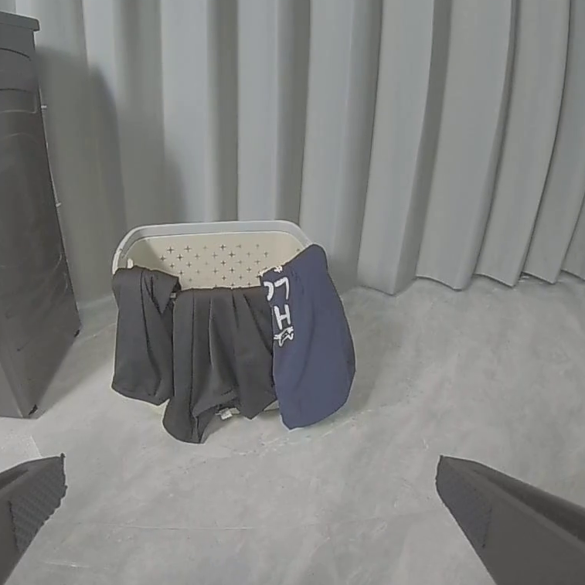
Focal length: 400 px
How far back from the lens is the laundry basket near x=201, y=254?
~92.7 centimeters
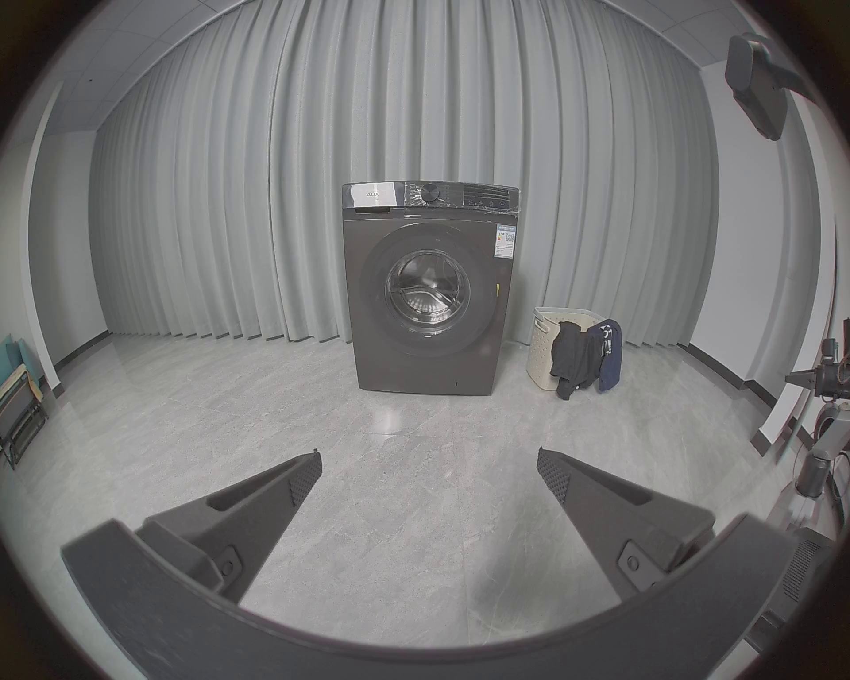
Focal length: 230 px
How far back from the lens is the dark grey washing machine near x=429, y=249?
~74.0 centimeters
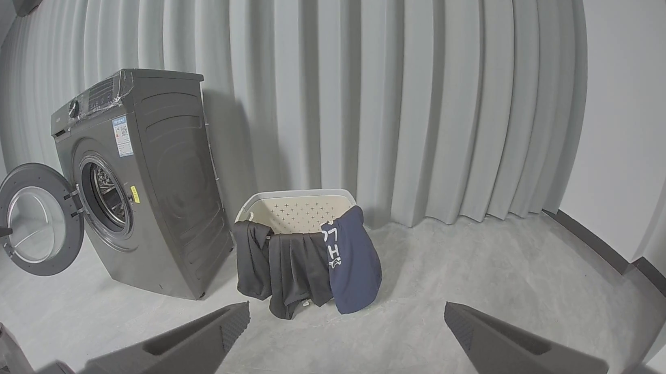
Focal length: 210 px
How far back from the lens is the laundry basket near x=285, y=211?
~82.7 centimeters
